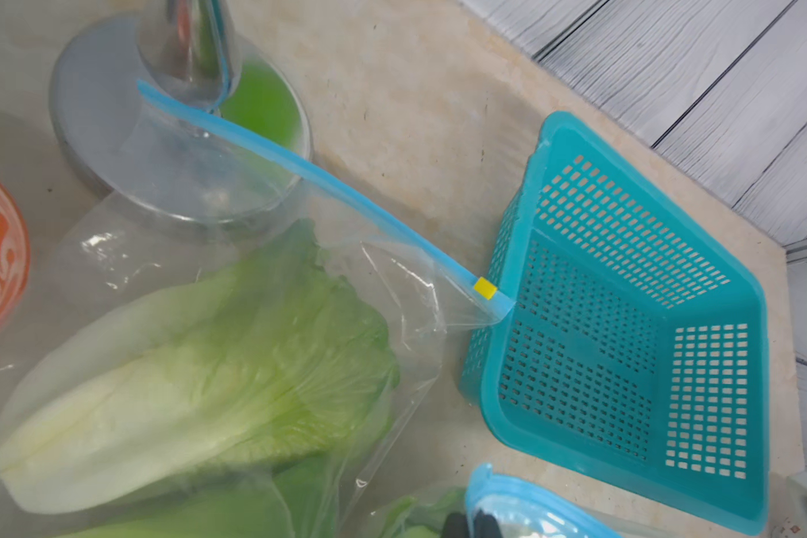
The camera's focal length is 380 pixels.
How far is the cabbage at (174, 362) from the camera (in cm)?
19.2
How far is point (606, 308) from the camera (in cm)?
45.0
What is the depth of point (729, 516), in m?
0.339
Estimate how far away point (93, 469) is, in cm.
16.7
